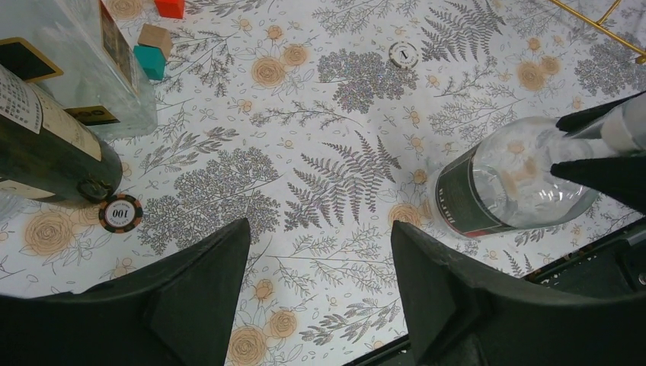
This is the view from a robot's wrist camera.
Please determine the vector pointing from the gripper's fingertips to the poker chip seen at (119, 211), with components in inches along the camera axes (x right, y down, z forward).
(-8.0, 0.3, 7.0)
Where in 3D space is the wine bottle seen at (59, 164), relative to the camera? Use the camera axes x right, y down, z forward and give the answer in inches.
(-7.7, -0.6, 9.4)
